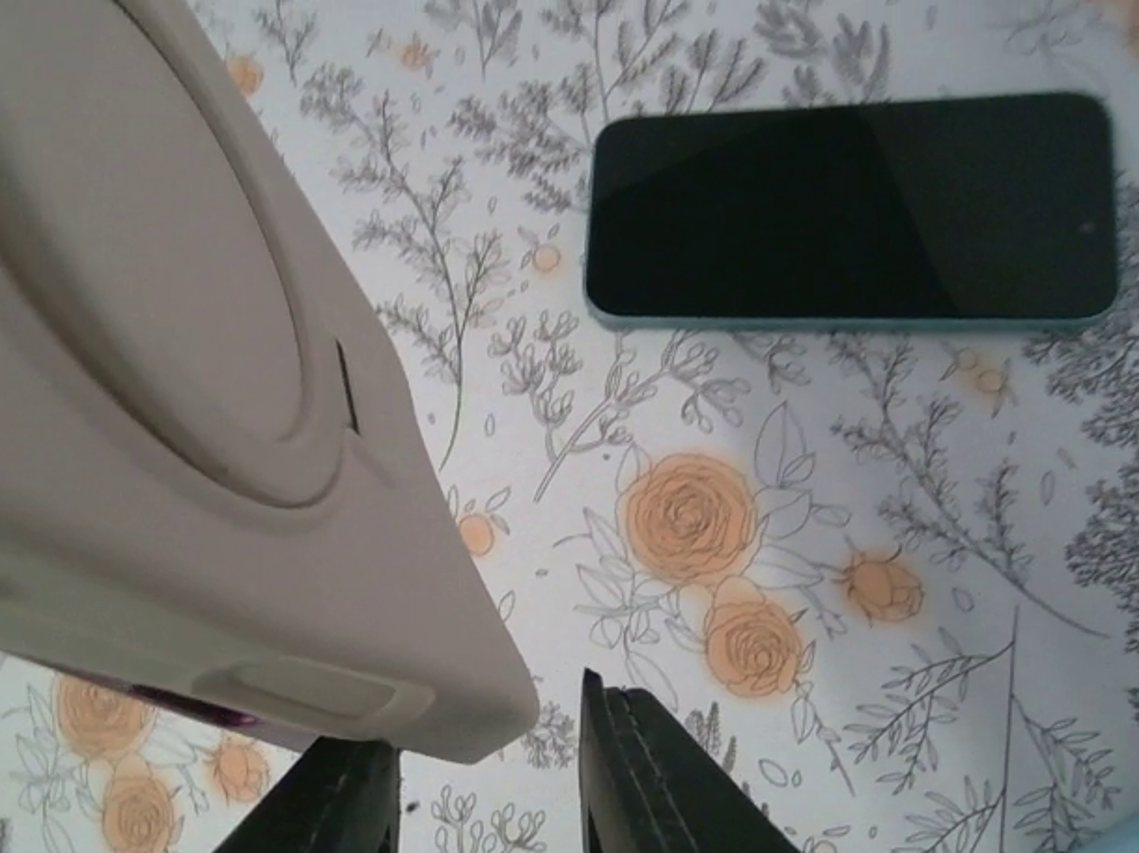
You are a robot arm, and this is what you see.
the phone at column 900, row 213 estimated length (centimetres): 14.6
range to the phone at column 900, row 213 (centimetres): 23.4
